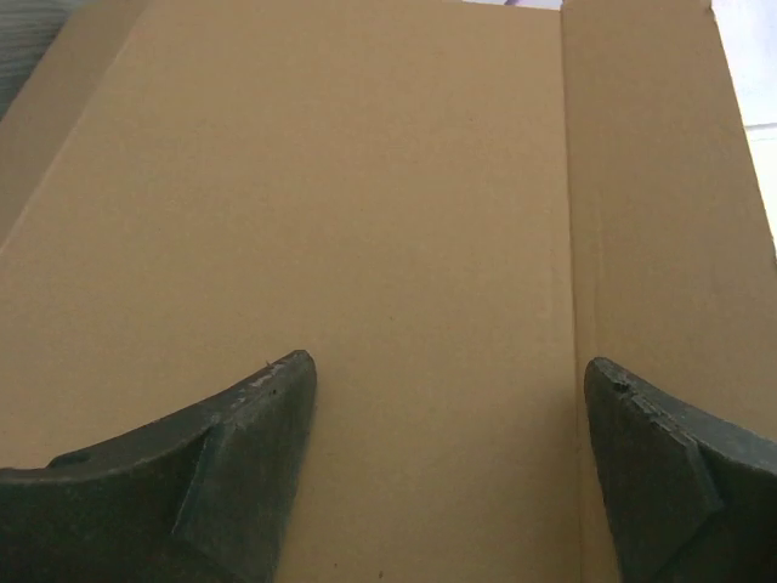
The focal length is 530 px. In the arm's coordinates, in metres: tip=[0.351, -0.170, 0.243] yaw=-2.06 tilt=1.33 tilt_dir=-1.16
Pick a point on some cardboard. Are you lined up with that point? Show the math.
Cardboard: pixel (423, 188)
Going straight down, the gripper lands at: (385, 354)
Offset right in the picture ≈ 0.037 m
Offset up in the picture ≈ 0.056 m
Picture right, in the arm's axes = (cos(yaw), sin(yaw)) = (cos(-2.06), sin(-2.06)) = (-0.470, -0.883)
Picture up, in the arm's axes = (-sin(yaw), cos(yaw)) = (0.883, -0.470)
Move = offset right × picture right + offset up × picture up = 0.037 × (-0.470, -0.883) + 0.056 × (0.883, -0.470) = (0.032, -0.059) m
Target = tip + move = (0.351, -0.170) + (0.032, -0.059) = (0.383, -0.229) m
Length of the move = √(0.032² + (-0.059)²) = 0.067 m
Lined up (within 0.02 m)? 0.067 ≥ 0.02, so no
